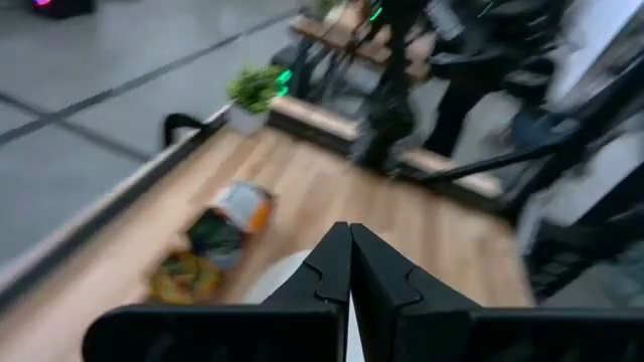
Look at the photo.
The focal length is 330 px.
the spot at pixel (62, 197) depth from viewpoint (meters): 1.453
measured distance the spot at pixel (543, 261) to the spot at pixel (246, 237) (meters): 0.740
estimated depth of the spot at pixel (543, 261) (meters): 0.802
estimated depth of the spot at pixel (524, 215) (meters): 0.782
